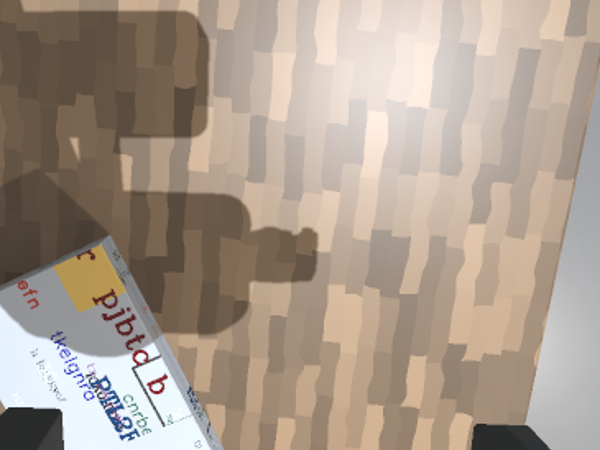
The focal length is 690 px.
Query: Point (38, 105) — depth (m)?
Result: 0.344 metres.
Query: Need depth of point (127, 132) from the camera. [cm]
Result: 34.7 centimetres.
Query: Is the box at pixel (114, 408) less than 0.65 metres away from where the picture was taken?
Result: Yes.
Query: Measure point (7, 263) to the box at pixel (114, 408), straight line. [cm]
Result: 9.7 centimetres.
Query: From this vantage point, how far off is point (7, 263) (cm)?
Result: 36.1 centimetres.
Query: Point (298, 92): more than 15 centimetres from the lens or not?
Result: Yes.
